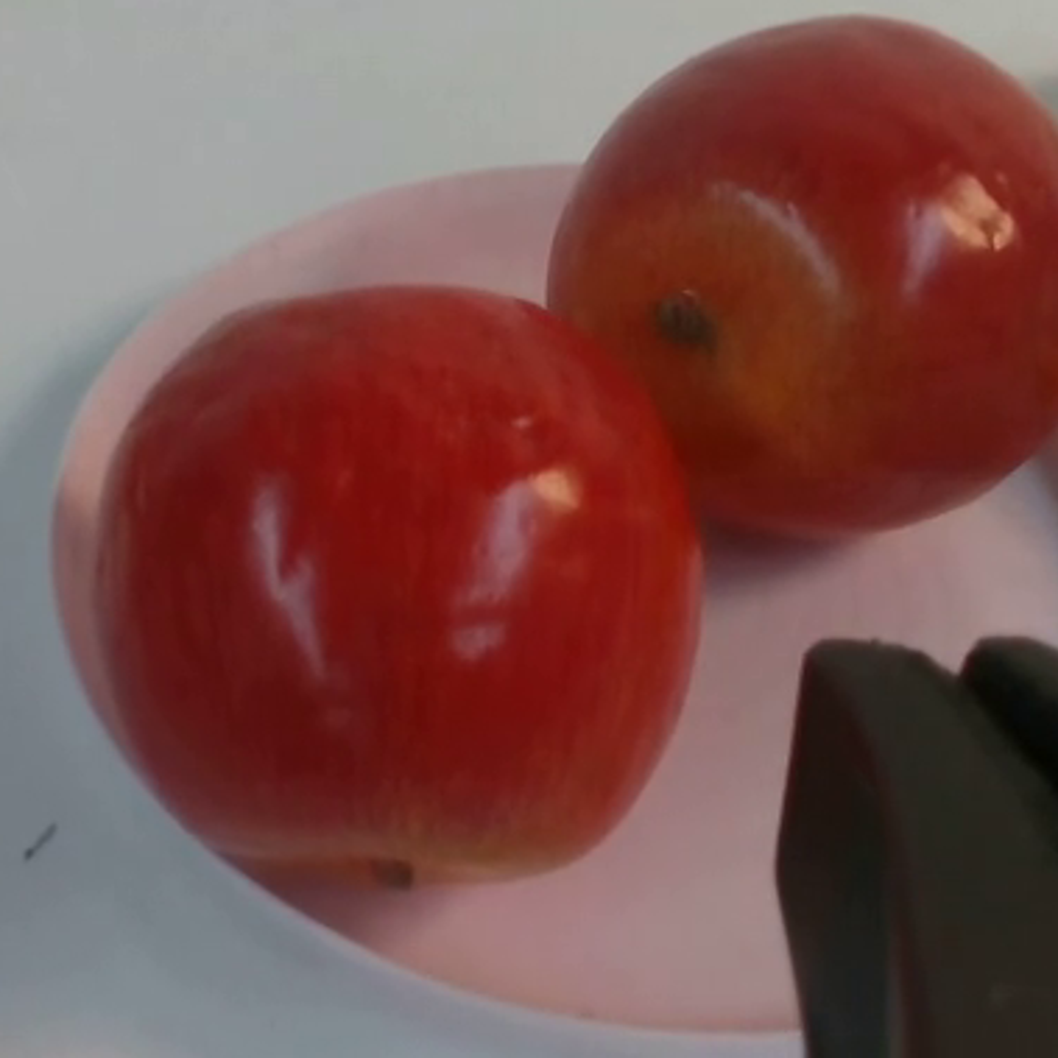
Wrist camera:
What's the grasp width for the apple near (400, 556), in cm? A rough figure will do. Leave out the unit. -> 8
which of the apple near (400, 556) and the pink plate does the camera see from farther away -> pink plate
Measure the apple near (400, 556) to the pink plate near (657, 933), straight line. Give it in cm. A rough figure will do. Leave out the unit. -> 8
